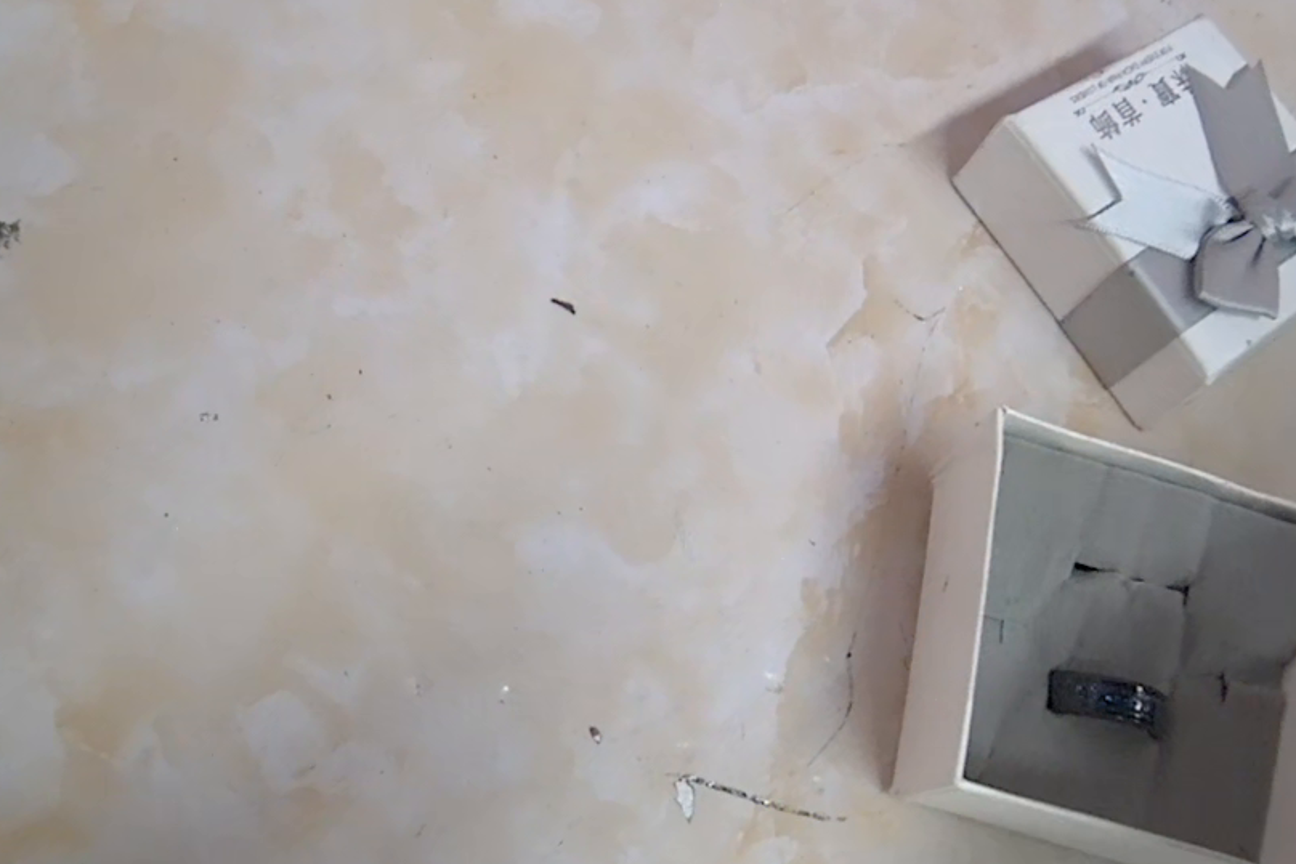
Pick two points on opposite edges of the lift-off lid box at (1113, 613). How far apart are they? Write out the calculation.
Physical size ≈ 7.5 cm
Edge pixels: (1077, 847), (1138, 452)
Size in pixels = √((1138 - 1077)² + (847 - 452)²) = 400 px
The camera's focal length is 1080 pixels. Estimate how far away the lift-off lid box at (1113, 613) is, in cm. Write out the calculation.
Depth = focal length · physical size / size in pixels = 1080 · 7.5 / 400 = 20.2 cm
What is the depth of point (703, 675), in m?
0.223
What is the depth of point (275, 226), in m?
0.240
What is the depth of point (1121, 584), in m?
0.218
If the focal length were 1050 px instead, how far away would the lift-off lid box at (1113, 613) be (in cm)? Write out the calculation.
Depth = focal length · physical size / size in pixels = 1050 · 7.5 / 400 = 19.7 cm
